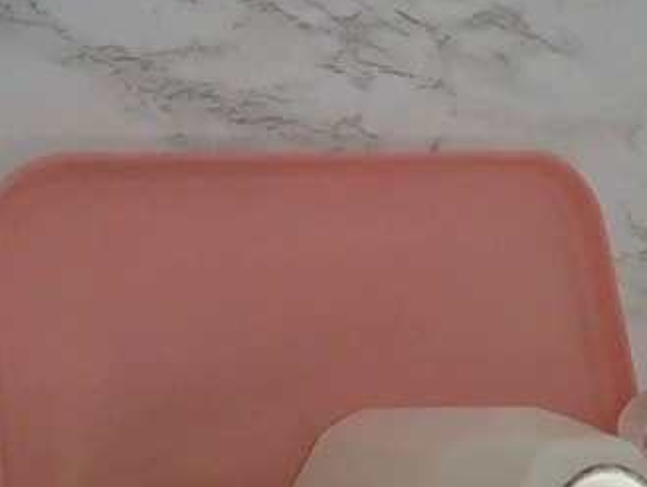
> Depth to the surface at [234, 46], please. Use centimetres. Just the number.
31.2
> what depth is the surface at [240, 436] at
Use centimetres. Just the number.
27.3
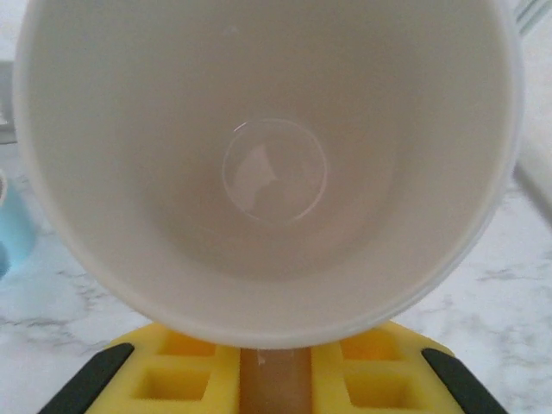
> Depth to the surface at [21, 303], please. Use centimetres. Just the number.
33.0
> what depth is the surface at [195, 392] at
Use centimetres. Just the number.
5.9
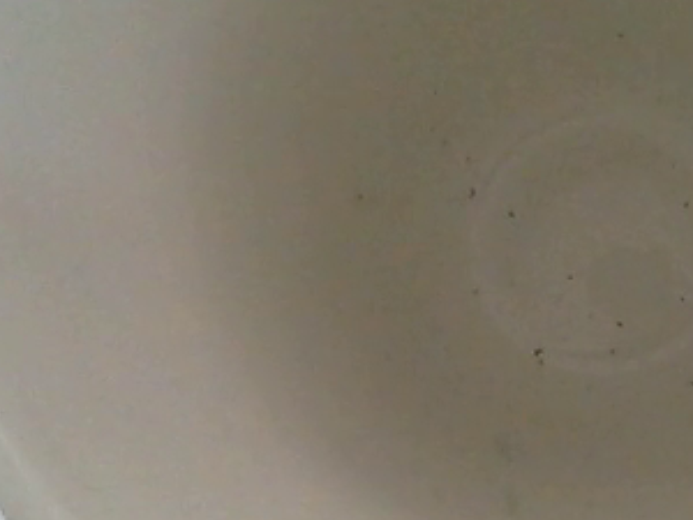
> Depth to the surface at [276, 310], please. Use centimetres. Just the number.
9.3
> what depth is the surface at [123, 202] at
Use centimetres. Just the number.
8.0
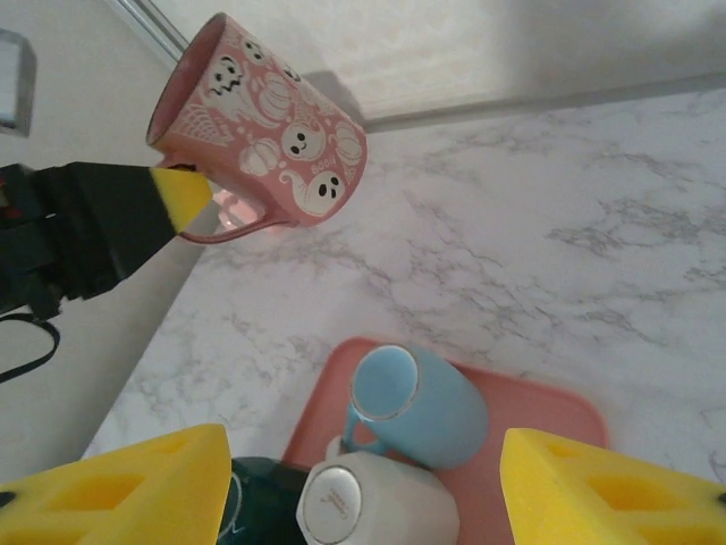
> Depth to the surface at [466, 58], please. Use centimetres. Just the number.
53.1
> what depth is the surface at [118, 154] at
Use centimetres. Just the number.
68.2
